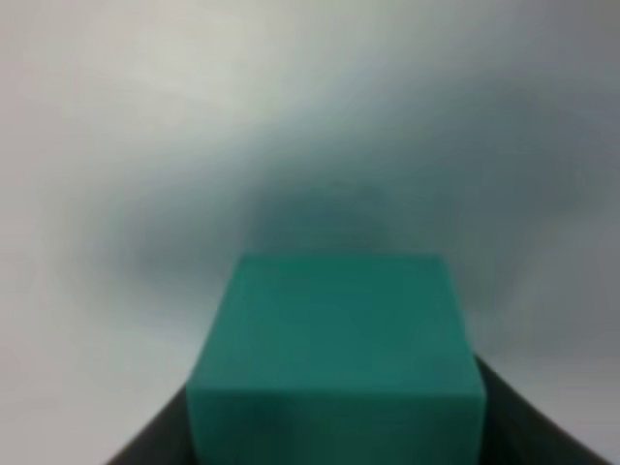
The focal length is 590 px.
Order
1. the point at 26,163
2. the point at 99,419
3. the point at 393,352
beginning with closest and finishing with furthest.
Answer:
the point at 393,352 < the point at 26,163 < the point at 99,419

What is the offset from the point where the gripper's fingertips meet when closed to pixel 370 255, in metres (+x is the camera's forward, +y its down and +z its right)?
(0.003, -0.025, 0.010)

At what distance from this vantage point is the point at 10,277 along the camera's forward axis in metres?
0.129

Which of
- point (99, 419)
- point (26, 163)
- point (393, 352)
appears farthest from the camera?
point (99, 419)

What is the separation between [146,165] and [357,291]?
1.89 inches

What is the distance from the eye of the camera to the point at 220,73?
10.8 cm

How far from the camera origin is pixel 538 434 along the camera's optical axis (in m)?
0.087

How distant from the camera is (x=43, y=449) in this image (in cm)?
15.0

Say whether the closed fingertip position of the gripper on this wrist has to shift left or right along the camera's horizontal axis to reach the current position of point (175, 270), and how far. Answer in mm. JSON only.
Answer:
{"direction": "left", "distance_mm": 32}

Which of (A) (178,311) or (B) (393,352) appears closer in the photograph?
(B) (393,352)

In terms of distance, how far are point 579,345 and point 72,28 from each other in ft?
0.396

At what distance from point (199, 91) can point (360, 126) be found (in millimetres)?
31

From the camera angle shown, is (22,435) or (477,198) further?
(22,435)

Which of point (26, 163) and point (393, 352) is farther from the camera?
point (26, 163)

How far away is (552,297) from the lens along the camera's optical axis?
0.126 m

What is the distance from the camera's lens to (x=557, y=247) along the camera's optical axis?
0.396 feet

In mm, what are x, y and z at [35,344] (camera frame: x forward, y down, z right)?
(136, 25, -63)

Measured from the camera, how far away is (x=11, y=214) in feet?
0.401

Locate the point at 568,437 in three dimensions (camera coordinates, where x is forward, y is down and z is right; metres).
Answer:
(0.084, 0.029, 0.036)

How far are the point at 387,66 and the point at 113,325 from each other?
8.2 centimetres

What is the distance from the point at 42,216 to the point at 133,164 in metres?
0.023

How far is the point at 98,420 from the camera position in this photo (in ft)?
0.477

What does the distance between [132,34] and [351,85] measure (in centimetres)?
4.0

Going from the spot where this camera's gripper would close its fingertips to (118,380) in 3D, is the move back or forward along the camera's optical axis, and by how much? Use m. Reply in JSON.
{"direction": "forward", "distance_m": 0.020}

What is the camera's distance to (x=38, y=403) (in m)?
0.144

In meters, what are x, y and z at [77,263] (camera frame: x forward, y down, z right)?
(0.127, 0.006, -0.050)

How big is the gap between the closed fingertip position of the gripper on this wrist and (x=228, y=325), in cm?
2.8
